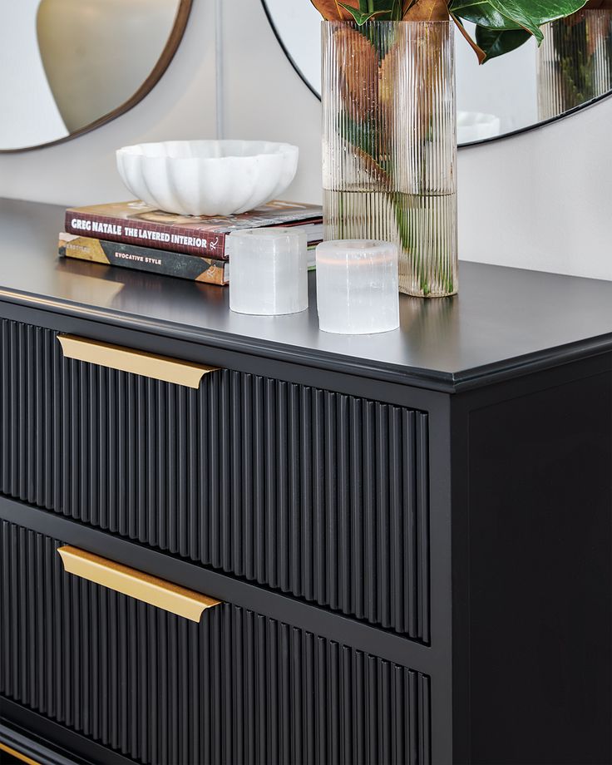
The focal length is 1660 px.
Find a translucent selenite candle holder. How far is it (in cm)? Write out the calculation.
Pixel: (357, 286)
Endpoints: (352, 239), (362, 333)
Size in the image = sqrt((362 - 352)^2 + (333 - 239)^2) = 95 px
Physical size: about 8.5 cm
Depth = focal length * physical size / size in the image = 1660 * 8.5 / 95 = 148.5 cm
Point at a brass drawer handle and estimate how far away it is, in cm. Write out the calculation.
Pixel: (135, 584)
Endpoints: (57, 550), (210, 607)
Size in the image = sqrt((210 - 57)^2 + (607 - 550)^2) = 163 px
Physical size: about 16.1 cm
Depth = focal length * physical size / size in the image = 1660 * 16.1 / 163 = 164.0 cm
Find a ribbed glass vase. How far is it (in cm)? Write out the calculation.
Pixel: (392, 145)
Endpoints: (377, 21), (414, 293)
Size in the image = sqrt((414 - 377)^2 + (293 - 21)^2) = 275 px
Physical size: about 26.5 cm
Depth = focal length * physical size / size in the image = 1660 * 26.5 / 275 = 160.0 cm
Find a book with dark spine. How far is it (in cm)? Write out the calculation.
Pixel: (185, 228)
Endpoints: (66, 225), (320, 223)
Size in the image = sqrt((320 - 66)^2 + (225 - 223)^2) = 254 px
Physical size: about 27.1 cm
Depth = focal length * physical size / size in the image = 1660 * 27.1 / 254 = 177.1 cm
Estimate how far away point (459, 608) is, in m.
1.423
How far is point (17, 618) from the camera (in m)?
1.812
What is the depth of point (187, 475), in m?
1.591
